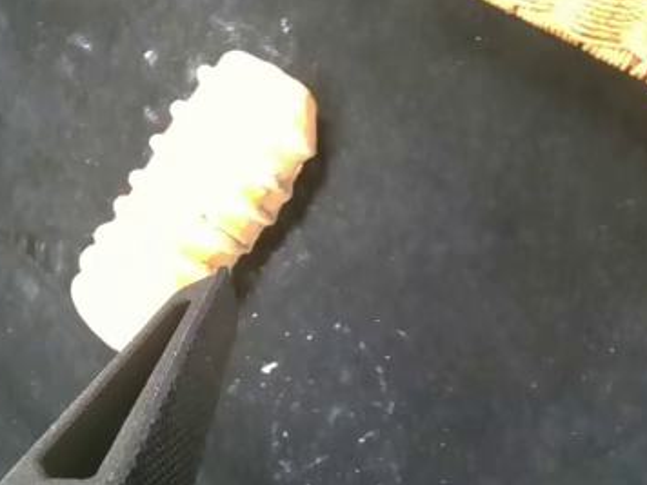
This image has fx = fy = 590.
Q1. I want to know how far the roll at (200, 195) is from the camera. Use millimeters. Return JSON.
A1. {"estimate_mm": 263}

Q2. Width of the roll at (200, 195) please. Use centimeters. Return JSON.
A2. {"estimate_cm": 6.7}

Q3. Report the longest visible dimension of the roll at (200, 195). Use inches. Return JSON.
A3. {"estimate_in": 5.9}

